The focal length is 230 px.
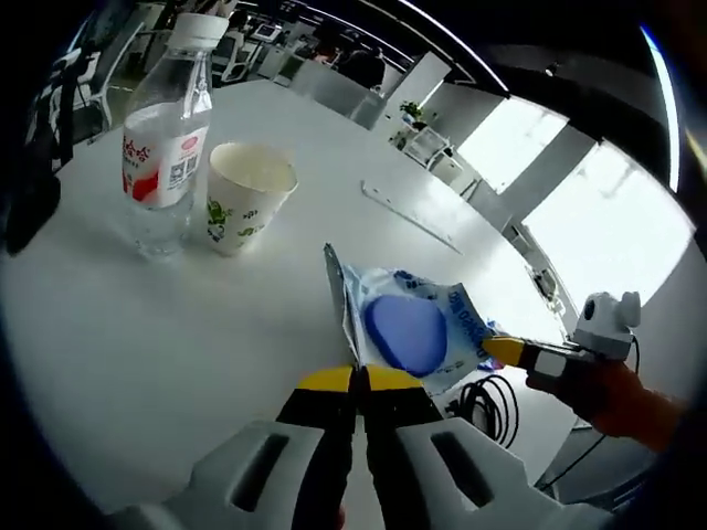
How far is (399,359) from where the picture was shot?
0.175 m

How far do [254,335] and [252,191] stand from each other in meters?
0.104

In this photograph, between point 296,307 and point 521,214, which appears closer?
point 296,307

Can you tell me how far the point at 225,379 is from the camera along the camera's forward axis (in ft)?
0.409

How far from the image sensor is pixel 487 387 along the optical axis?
0.275 meters

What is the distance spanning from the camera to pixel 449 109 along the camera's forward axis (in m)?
4.494

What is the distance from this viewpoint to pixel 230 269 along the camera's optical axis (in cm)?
17.8

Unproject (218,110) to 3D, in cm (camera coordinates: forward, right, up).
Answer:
(32.3, -27.9, 30.0)

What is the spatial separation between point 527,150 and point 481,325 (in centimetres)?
380.2

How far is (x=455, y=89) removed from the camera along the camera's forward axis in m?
4.544

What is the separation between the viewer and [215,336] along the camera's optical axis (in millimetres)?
139

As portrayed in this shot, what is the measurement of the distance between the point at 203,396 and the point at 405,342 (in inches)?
6.39

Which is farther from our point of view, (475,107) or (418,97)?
(418,97)

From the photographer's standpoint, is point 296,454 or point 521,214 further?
point 521,214

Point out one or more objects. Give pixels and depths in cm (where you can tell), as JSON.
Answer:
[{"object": "paper cup", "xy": [245, 193], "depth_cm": 13.6}, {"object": "water bottle", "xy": [167, 138]}, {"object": "clear plastic package", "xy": [468, 320]}, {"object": "long pale strip", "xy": [414, 218], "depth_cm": 48.2}, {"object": "white table", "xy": [167, 331], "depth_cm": 11.6}]

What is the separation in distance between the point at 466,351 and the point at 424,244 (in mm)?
256

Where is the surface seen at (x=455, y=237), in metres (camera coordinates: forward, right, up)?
(0.582, 0.253, 0.067)

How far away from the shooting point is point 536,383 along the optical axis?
0.166 meters
